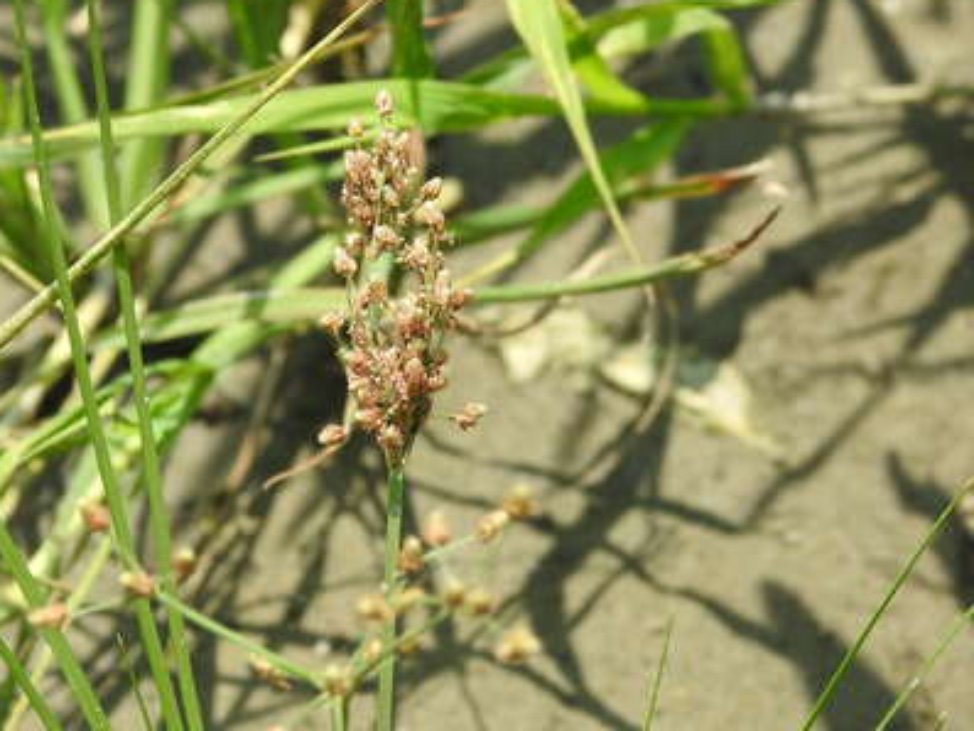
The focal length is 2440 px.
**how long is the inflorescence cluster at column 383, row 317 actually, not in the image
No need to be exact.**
4 centimeters

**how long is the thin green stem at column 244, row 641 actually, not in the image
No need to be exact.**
2 centimeters

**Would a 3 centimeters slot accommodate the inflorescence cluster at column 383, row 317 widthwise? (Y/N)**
Y

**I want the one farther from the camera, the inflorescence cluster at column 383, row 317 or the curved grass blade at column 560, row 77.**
the curved grass blade

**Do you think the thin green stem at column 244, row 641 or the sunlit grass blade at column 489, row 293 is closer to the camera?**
the thin green stem

